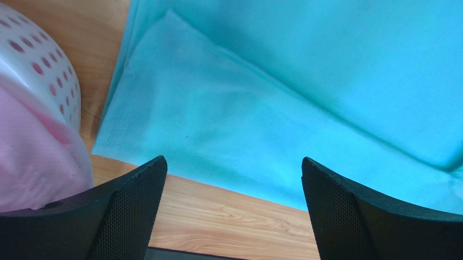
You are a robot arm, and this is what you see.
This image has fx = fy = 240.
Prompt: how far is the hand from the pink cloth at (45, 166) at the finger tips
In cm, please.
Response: 9.4 centimetres

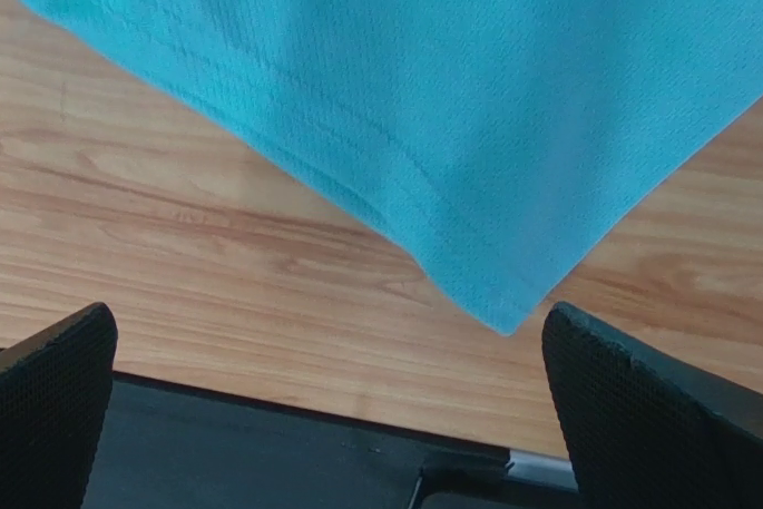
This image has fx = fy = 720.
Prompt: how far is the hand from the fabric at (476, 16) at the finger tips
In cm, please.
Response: 7.4 centimetres

